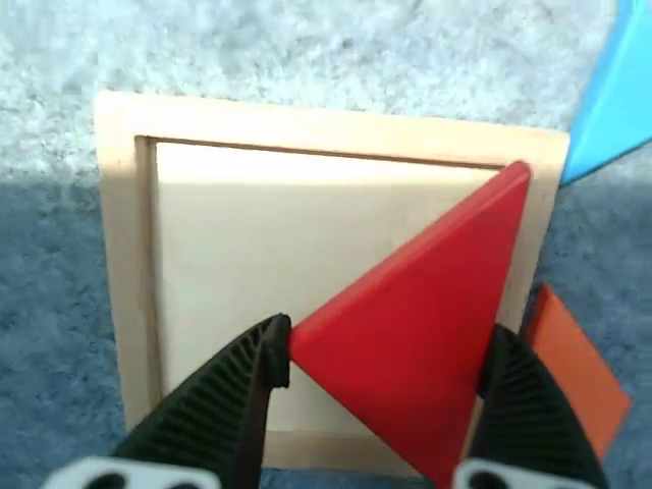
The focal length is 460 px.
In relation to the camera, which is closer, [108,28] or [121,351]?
[108,28]

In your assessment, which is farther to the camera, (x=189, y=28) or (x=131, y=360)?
(x=131, y=360)

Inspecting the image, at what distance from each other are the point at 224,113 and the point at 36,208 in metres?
0.065

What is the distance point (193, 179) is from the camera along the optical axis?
0.130 m

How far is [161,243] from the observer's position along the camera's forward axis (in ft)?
0.448

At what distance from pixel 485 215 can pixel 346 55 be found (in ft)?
0.179

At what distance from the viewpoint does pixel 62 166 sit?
132mm

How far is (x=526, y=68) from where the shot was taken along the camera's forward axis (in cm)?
12.0

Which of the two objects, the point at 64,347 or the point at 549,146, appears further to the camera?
the point at 64,347

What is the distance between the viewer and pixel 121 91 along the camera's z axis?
124 millimetres

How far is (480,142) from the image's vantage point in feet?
0.387

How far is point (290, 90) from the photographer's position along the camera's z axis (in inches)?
4.84

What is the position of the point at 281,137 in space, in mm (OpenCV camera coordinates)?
(-15, -29, 124)

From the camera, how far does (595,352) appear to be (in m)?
0.138

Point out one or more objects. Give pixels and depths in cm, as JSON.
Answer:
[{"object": "red triangle", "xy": [427, 306], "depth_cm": 11.2}, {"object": "tray", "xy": [117, 256], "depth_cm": 13.5}]

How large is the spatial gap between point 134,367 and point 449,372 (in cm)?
9.7

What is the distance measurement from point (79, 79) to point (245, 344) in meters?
0.084

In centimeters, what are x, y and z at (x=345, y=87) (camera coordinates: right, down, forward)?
(0.2, -4.2, 12.2)
